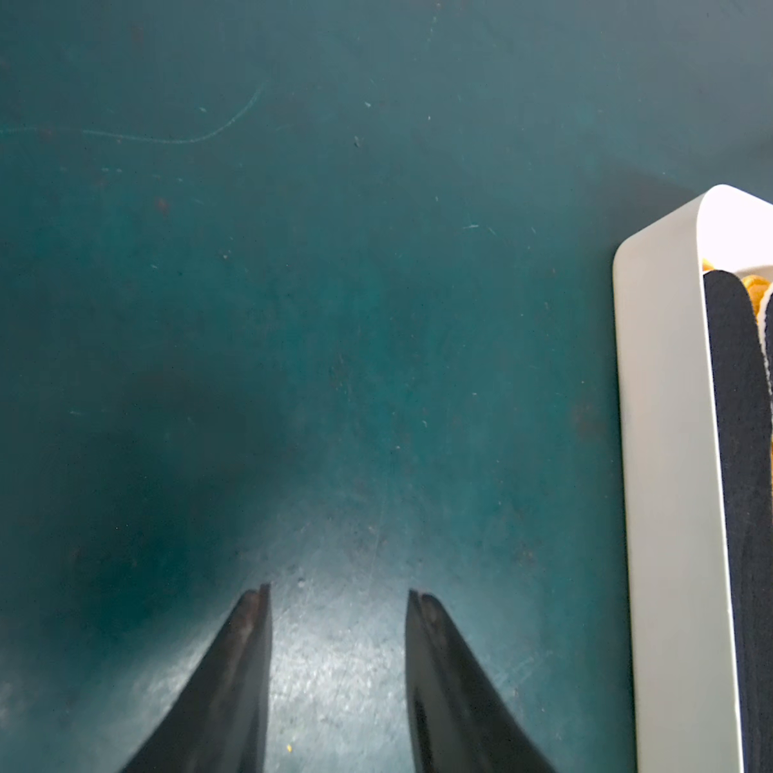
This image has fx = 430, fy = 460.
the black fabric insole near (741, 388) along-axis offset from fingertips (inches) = 4
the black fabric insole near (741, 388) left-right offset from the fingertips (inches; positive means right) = 7
